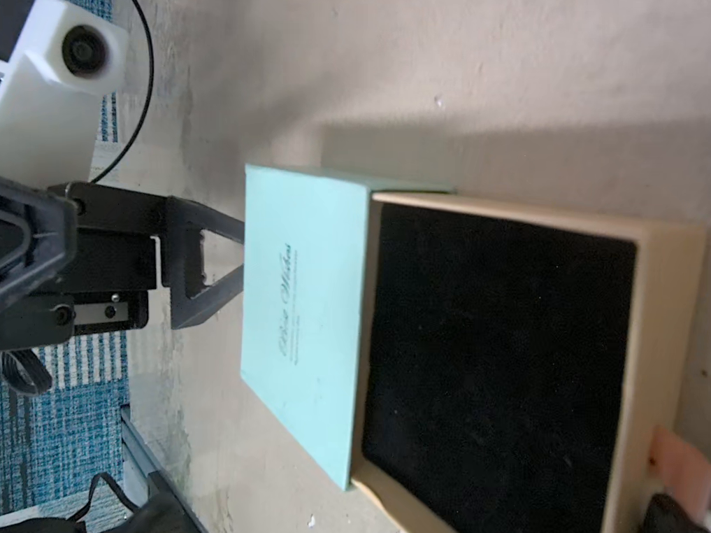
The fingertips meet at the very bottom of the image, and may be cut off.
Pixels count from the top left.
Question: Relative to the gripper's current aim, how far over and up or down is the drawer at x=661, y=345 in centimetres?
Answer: right: 4.9 cm / up: 3.2 cm

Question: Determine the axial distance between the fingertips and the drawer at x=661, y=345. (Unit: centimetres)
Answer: 1.3 cm

